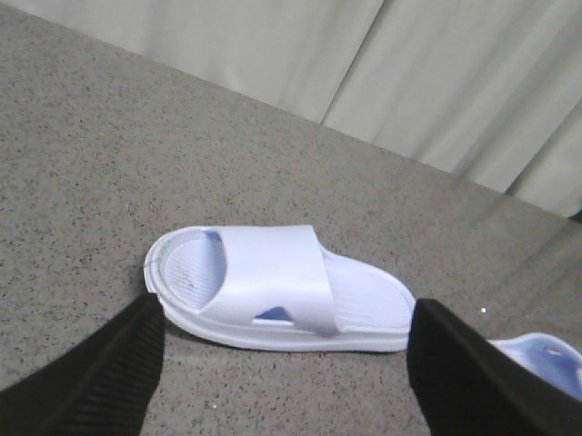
The surface at (478,104) lies at a distance from the surface at (349,280) of about 43.2 cm.
The surface at (449,292) appears at a camera distance of 49.5 cm.
The real-world distance between the surface at (449,292) and the surface at (389,288) is approximately 12.7 cm.
From where the picture was taken, the surface at (171,114) is about 49.6 cm away.
The range from the camera to the surface at (389,288) is 40.4 cm.
